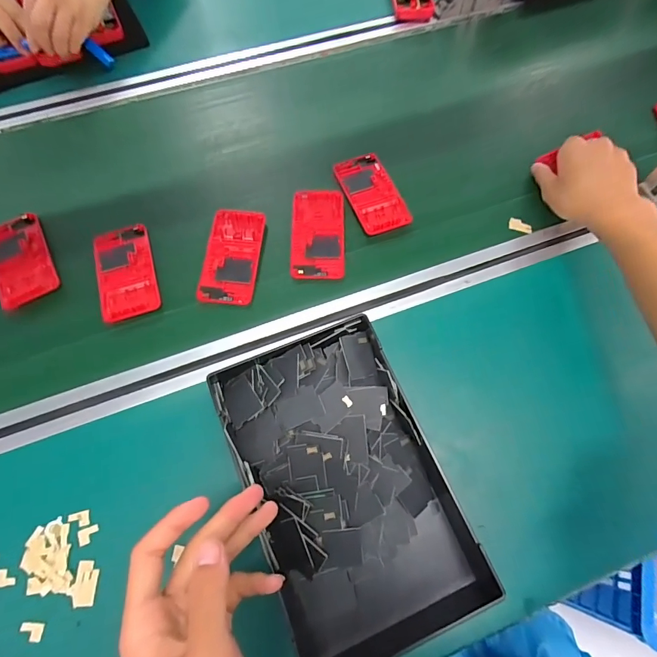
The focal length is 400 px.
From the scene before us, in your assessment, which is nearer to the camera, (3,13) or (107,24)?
(3,13)

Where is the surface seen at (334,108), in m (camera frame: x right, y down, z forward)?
(0.010, -0.360, 0.660)

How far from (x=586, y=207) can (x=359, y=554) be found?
1.346ft

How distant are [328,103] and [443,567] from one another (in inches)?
25.83

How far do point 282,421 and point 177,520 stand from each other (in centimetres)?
11.9

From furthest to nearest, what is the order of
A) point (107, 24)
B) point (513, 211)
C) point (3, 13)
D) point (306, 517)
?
point (107, 24) > point (3, 13) > point (513, 211) > point (306, 517)

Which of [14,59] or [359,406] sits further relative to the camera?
[14,59]

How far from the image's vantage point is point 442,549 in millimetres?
357

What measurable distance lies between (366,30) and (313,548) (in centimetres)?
75.2

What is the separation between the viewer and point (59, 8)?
52.2cm

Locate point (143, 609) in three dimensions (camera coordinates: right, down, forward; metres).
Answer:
(-0.109, 0.166, 0.238)

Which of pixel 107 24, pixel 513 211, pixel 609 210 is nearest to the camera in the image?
pixel 609 210

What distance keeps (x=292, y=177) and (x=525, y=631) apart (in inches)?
26.32

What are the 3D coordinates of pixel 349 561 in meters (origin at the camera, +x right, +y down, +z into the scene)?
(0.018, 0.200, 0.345)

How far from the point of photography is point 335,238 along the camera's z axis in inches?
18.92

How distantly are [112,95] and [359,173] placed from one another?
0.391 m

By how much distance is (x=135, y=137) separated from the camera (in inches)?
23.40

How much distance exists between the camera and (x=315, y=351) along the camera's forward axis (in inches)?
15.03

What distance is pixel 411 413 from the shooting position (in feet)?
1.173

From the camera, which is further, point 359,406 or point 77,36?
point 77,36

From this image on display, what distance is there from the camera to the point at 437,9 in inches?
25.69

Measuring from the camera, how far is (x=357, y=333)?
0.397 metres

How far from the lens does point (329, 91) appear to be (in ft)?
2.125
